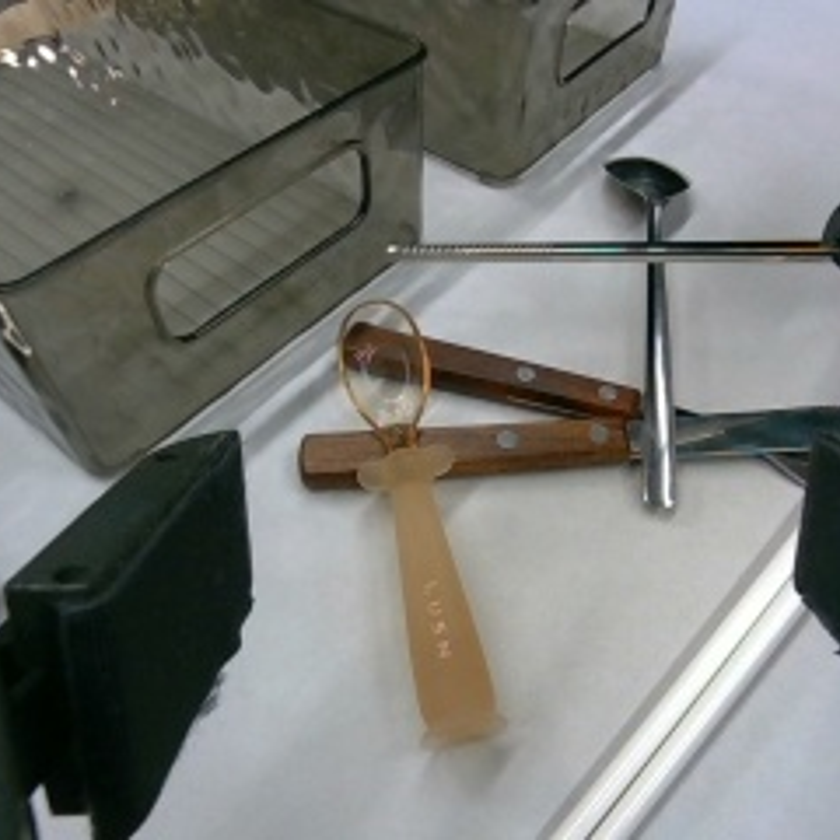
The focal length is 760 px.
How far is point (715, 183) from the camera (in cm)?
33.0
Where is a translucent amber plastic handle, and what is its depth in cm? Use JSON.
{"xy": [453, 691], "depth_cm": 17.5}
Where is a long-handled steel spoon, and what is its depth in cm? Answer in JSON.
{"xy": [638, 173], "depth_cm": 31.3}
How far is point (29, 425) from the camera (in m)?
0.239
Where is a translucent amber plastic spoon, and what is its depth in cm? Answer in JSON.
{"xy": [386, 365], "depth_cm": 24.9}
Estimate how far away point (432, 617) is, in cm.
18.5
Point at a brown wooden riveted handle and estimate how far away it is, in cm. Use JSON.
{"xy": [561, 446], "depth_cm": 22.6}
